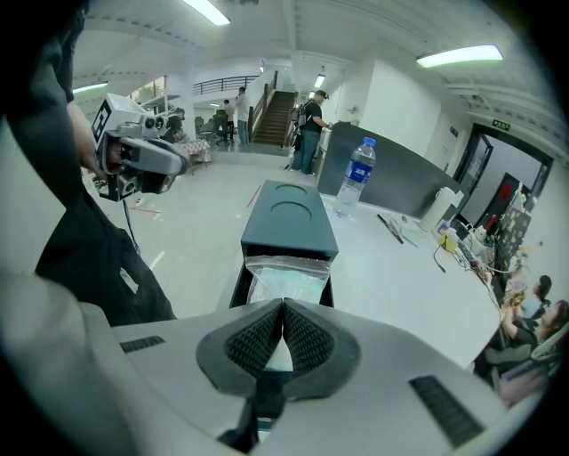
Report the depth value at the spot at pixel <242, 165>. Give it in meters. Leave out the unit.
2.571
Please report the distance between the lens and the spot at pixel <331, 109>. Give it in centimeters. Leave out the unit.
240.5
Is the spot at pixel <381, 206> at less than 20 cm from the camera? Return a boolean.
false
